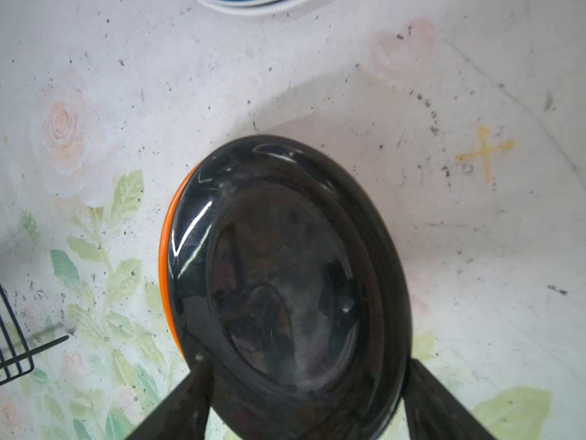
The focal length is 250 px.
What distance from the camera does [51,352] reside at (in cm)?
28.3

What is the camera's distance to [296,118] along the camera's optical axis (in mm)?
157

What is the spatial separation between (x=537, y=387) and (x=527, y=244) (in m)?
0.074

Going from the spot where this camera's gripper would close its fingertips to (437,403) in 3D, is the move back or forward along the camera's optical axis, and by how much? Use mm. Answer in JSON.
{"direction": "back", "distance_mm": 28}

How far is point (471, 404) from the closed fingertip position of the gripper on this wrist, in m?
0.118

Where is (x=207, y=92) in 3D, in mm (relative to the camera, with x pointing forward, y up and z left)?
(179, 82, 58)

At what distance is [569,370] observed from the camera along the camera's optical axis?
0.378 ft

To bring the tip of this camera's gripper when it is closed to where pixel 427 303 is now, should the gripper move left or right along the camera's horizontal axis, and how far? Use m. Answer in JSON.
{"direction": "right", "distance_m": 0.075}

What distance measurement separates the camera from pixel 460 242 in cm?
12.9

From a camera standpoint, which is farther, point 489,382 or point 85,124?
point 85,124

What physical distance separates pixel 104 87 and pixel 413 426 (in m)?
0.287

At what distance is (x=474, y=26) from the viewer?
12.0 centimetres

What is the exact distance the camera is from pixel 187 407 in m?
0.071

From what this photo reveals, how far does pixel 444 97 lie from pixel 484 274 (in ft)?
0.299

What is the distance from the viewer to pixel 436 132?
129mm

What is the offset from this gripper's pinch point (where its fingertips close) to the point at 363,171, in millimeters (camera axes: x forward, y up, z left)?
(53, 81, -37)

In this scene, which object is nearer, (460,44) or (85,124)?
(460,44)

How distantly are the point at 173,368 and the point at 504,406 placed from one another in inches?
9.58

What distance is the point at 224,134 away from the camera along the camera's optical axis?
17.7 cm

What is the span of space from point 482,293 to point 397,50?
13.2 centimetres

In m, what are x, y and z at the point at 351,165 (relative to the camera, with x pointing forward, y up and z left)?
(0.147, 0.030, -0.036)

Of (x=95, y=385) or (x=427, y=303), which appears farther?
(x=95, y=385)

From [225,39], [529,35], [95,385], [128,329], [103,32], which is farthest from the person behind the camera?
[95,385]

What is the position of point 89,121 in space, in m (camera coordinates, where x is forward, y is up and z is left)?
(0.224, 0.077, 0.171)

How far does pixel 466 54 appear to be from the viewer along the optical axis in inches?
4.82

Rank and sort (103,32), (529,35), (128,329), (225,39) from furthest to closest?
(128,329), (103,32), (225,39), (529,35)
